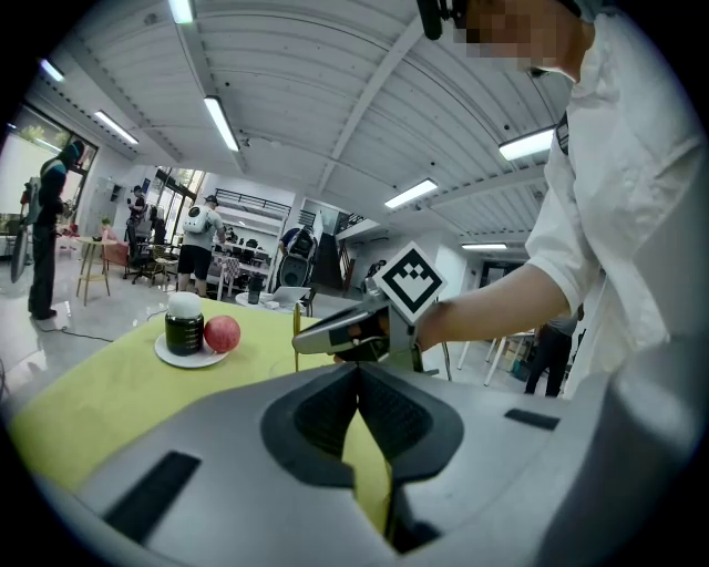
(1) Estimate how far from the lens the spot at 468,206 is.
Solution: Roughly 2.43 metres from the viewpoint.
(2) What's the z-distance of the spot at 409,268 from the camera?
Solution: Somewhere near 0.17 metres.
(3) Measure the straight-line distance from the spot at 211,326 to the spot at 468,157.
Solution: It comes to 2.55 metres.
(4) For this image, is the spot at 297,219 less than 4.2 metres away from the camera?
Solution: yes
(5) Looking at this photo, what's the depth of the spot at 406,171?
Solution: 2.11 metres from the camera.
